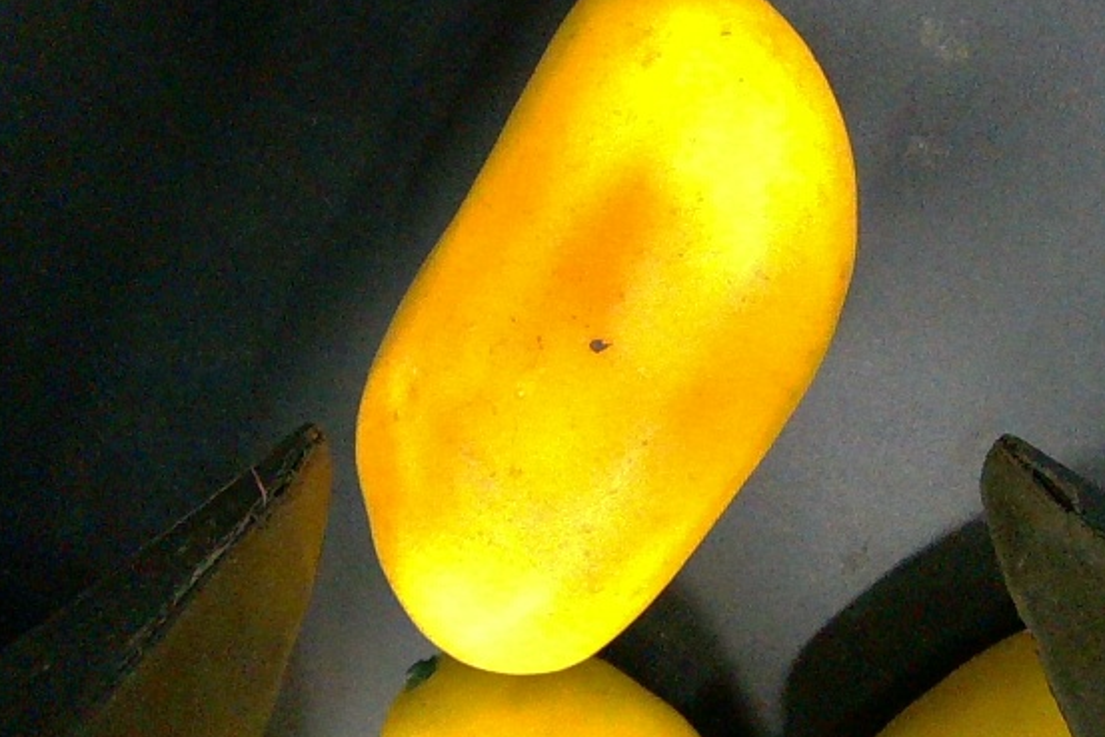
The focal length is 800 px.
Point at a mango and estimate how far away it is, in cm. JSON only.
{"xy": [610, 290], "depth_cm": 10.6}
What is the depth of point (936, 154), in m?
0.136
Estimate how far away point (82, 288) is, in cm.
18.3
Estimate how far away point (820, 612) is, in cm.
16.3
